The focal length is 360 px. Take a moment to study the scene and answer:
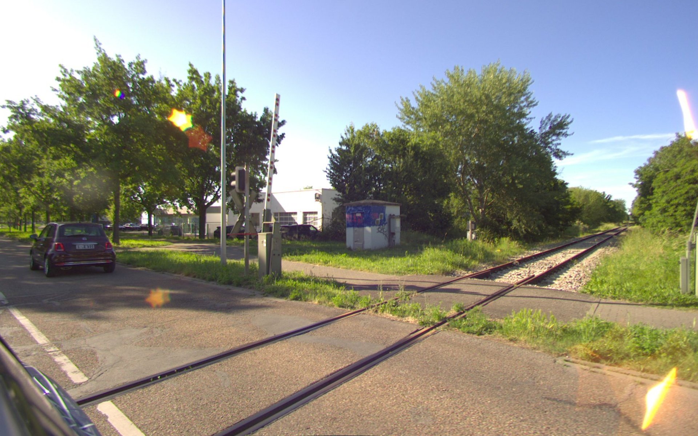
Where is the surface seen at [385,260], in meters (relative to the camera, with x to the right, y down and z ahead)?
(1.51, 1.54, 13.20)

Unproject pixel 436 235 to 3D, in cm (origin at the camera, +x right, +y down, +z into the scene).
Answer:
(723, 147, 2834)

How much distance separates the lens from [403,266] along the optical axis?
1144 centimetres

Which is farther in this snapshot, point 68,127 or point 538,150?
point 538,150

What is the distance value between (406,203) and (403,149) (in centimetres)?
467

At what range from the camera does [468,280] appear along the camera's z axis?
9618 mm

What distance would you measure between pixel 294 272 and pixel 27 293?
6112mm

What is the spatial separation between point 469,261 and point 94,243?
39.0 feet

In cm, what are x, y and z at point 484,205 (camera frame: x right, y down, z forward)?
(1515, -117, 3905)

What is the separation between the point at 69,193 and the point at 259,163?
15458mm

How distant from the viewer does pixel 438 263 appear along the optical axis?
12.0 m

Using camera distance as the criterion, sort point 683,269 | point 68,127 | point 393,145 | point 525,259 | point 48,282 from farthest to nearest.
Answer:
point 393,145 > point 68,127 > point 525,259 > point 48,282 > point 683,269

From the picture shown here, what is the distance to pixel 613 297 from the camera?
722cm

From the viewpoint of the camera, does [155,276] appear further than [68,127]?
No

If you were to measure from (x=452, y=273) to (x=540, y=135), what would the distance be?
3230 cm

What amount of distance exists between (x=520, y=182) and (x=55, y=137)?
32.1m

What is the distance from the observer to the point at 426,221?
2773 centimetres

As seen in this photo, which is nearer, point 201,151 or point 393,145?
point 201,151

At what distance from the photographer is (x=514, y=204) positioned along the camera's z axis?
1431 inches

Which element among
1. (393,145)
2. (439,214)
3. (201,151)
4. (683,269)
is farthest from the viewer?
(393,145)

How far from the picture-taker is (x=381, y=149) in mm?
29175

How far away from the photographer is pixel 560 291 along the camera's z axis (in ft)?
26.7

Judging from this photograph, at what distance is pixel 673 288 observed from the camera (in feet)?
24.9
